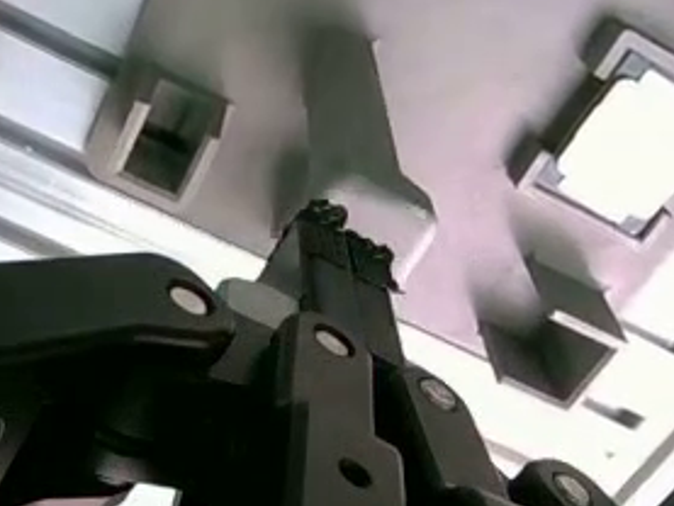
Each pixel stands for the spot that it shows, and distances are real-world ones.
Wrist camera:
1. Give an estimate of the distance between the point at column 607, row 32 and the point at column 397, row 366. Reply in plain English.
About 24.1 cm apart.
2. Which is nearer to us in this shot, the point at column 407, row 380 or the point at column 619, row 122? Reply in plain English.
The point at column 407, row 380 is closer to the camera.
3. Range to the point at column 607, row 32? Reply in plain English.
Its depth is about 34.2 cm.
4. What is the direct line distance between the point at column 261, row 37 and the point at column 453, row 188? Reply in plain English.
Best guess: 9.1 cm.
5. From the point at column 619, row 122, how far is the point at column 407, row 380? Reply in plain English.
That's roughly 24.2 cm.
